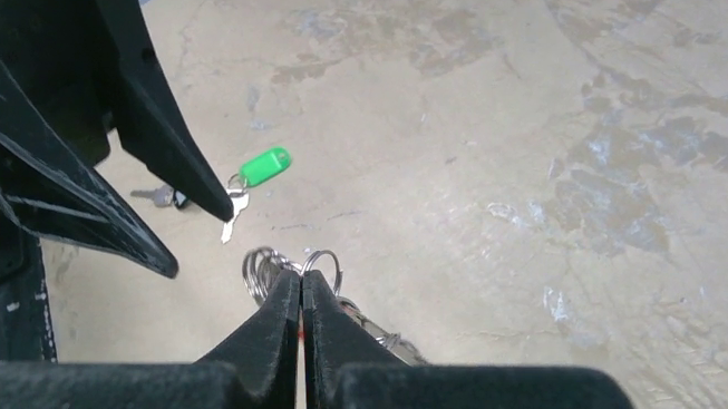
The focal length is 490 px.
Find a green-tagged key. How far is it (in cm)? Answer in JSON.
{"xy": [272, 161], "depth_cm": 43.4}
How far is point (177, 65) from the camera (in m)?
0.562
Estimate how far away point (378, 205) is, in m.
0.390
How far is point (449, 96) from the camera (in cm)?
42.4
